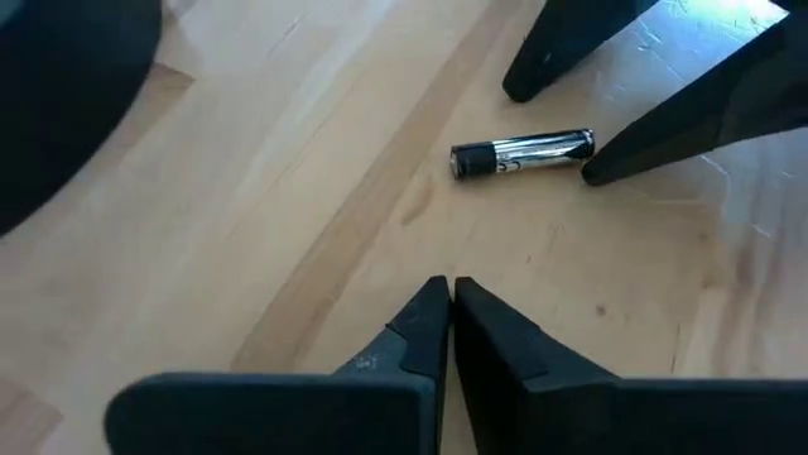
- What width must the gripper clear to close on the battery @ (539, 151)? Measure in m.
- Something like 0.010 m.
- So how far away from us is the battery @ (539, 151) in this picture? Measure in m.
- 0.121 m from the camera.
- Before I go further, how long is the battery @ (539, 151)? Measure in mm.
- Best guess, 44 mm.
